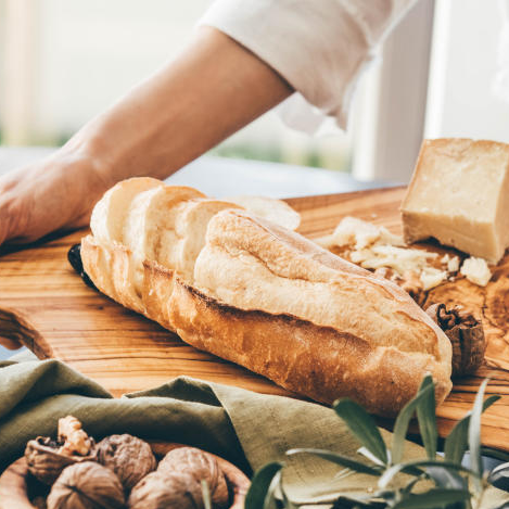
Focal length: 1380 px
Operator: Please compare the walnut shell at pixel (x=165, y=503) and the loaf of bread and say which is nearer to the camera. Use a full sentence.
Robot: Between the walnut shell at pixel (x=165, y=503) and the loaf of bread, the one that comes first in depth is the walnut shell.
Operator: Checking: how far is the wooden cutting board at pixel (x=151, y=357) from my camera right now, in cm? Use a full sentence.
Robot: The depth of the wooden cutting board at pixel (x=151, y=357) is 83.6 cm.
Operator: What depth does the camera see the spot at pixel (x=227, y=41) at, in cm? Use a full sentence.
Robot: In this image, the depth of the spot at pixel (x=227, y=41) is roughly 108.6 cm.
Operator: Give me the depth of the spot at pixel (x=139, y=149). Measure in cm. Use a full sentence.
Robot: The spot at pixel (x=139, y=149) has a depth from the camera of 106.6 cm.
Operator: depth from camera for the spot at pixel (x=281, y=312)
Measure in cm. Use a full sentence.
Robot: The estimated depth of the spot at pixel (x=281, y=312) from the camera is 78.4 cm.
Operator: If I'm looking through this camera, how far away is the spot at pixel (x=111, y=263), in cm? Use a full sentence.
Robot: The distance from the camera to the spot at pixel (x=111, y=263) is 88.0 cm.
